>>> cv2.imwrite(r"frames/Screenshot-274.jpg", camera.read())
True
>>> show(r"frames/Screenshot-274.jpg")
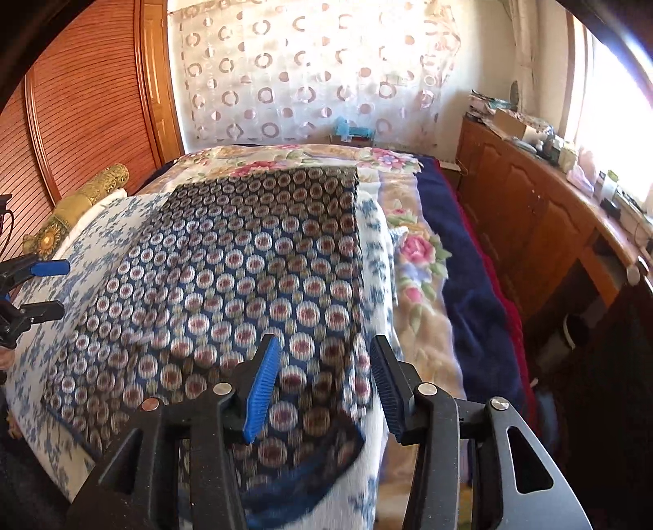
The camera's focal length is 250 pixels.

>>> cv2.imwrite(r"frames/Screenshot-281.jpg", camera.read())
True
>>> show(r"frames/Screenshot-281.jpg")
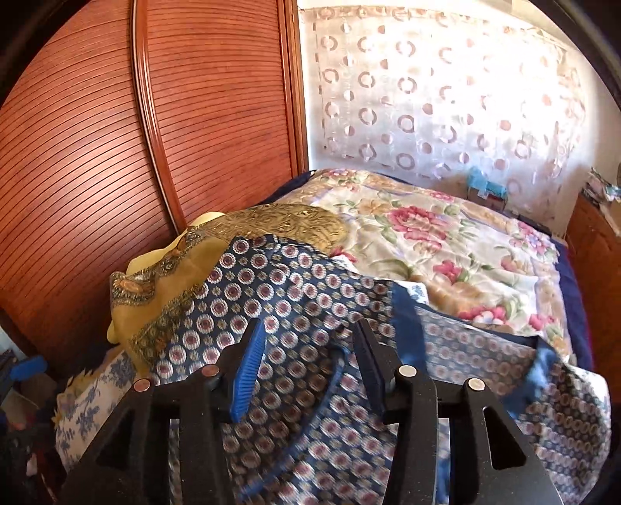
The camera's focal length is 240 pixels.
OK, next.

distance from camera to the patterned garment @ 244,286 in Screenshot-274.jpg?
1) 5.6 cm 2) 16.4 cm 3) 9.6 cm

2

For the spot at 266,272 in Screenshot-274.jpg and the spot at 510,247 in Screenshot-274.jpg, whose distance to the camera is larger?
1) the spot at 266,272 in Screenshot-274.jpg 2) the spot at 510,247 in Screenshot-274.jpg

2

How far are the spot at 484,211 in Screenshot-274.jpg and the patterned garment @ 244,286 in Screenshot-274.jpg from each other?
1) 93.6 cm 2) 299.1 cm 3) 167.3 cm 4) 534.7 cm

3

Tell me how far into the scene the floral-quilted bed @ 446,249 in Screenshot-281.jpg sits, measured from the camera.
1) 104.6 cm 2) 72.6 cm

2

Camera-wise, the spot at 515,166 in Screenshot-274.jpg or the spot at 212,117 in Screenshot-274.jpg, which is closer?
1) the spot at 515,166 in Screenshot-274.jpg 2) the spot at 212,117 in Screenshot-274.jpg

1

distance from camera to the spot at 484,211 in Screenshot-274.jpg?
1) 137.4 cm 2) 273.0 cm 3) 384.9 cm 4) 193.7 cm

1

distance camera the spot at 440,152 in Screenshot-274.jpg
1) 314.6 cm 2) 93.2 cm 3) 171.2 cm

3

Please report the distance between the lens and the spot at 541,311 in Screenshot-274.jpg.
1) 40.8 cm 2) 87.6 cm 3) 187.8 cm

2

